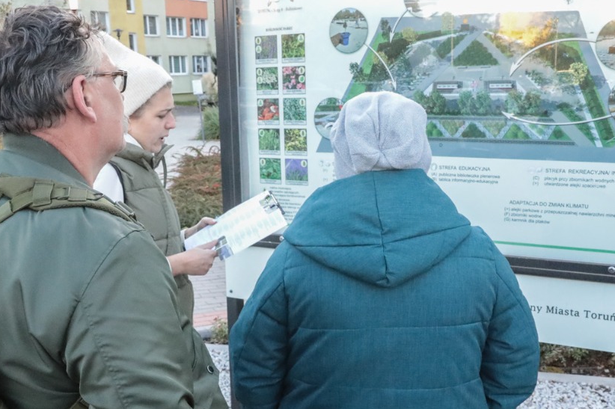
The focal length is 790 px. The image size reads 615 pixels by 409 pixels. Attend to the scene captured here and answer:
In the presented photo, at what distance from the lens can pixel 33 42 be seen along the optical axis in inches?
63.8

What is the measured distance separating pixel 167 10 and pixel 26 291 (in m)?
58.0

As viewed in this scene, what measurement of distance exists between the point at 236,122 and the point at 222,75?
0.80 ft

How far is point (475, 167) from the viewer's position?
345 cm

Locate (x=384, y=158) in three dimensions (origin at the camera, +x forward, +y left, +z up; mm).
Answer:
(1896, -181, 106)

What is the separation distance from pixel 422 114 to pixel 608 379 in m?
4.08

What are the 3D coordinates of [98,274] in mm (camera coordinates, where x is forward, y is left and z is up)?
(1435, 387, -129)

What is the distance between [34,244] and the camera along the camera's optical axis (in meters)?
1.47

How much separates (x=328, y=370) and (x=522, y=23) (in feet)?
6.42

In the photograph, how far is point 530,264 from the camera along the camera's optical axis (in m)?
3.36

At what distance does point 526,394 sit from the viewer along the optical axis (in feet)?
6.72

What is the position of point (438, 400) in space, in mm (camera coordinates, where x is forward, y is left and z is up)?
(1882, -317, -474)

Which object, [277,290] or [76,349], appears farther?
[277,290]

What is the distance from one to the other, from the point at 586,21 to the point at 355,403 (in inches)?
77.9

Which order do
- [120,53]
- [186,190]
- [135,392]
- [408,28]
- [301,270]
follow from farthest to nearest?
[186,190] → [408,28] → [120,53] → [301,270] → [135,392]

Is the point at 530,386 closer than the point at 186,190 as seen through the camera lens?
Yes

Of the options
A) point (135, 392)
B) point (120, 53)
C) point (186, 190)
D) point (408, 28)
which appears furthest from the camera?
point (186, 190)

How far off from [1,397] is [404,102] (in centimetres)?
112

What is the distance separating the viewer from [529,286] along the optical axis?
3401 millimetres

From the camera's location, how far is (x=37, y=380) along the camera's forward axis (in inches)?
59.1

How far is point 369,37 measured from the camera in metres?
3.63

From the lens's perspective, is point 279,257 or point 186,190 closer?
point 279,257

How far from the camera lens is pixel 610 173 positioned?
316 cm
